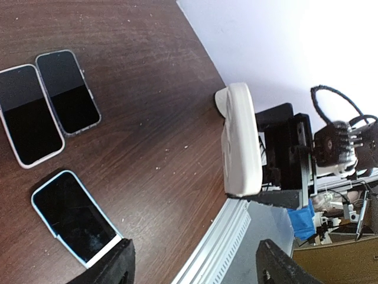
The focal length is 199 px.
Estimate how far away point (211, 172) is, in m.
0.499
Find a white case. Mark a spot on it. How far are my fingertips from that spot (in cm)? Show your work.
Where the fingertips would meet: at (196, 251), depth ~ 9.3 cm
White case: at (241, 139), depth ~ 11.4 cm
Ahead = object depth - fingertip depth = 11.4 - 9.3 = 2.1 cm
Right of the fingertips ~ 2.7 cm
Down from the fingertips ~ -5.8 cm
Distance = sqrt(ahead**2 + right**2 + down**2) = sqrt(2.1**2 + 2.7**2 + (-5.8)**2) = 6.7 cm
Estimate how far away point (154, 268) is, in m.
0.300
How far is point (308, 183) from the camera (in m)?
0.195
